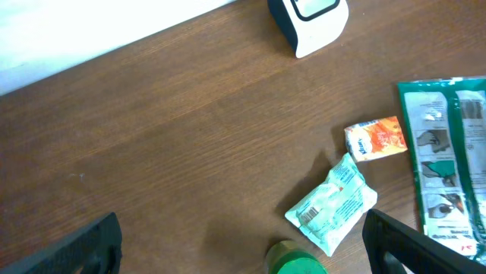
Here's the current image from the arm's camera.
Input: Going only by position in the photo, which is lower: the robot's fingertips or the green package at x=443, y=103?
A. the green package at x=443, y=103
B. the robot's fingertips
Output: B
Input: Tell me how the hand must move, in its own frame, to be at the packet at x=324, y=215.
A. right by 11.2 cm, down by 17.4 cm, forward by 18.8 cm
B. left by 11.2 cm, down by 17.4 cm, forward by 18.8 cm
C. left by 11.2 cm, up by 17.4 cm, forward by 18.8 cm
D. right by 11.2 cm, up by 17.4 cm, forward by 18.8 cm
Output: A
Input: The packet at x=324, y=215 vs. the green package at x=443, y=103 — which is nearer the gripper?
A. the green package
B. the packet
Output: B
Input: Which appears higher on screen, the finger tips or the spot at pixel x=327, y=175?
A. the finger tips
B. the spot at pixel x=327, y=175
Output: B
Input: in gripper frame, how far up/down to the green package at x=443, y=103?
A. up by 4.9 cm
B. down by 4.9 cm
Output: B
